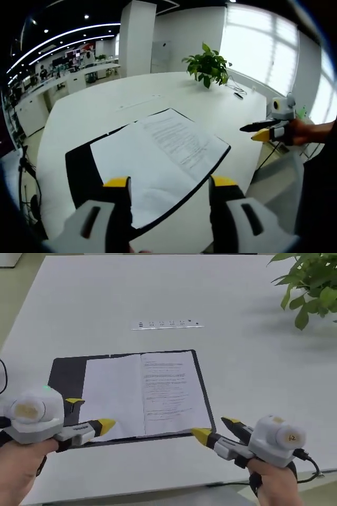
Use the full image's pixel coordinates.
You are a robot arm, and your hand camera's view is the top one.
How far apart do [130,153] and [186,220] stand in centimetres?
22.7

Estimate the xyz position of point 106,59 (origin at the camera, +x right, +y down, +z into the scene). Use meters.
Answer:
(-2.938, -3.072, 3.828)

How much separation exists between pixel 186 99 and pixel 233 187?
0.600 meters

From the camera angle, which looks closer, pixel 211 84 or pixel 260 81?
pixel 211 84

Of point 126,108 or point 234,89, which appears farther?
point 234,89

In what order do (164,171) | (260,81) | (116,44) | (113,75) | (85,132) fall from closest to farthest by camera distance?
(164,171), (85,132), (260,81), (113,75), (116,44)

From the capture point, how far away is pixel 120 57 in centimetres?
235.0

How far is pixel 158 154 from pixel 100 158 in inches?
6.72

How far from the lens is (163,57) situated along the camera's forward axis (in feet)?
9.548

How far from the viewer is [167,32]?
2440mm

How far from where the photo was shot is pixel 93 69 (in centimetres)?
173.7

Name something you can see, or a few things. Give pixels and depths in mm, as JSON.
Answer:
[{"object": "folder", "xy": [85, 174], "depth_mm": 215}, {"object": "white column", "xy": [136, 37], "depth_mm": 1971}]

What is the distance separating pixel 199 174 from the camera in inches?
10.03

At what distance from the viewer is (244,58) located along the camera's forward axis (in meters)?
1.591

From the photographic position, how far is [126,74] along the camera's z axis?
247.4 centimetres

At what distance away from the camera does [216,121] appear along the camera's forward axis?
478mm

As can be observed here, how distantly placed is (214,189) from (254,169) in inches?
12.96

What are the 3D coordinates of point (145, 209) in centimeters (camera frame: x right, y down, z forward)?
(-5.2, 17.4, 18.1)
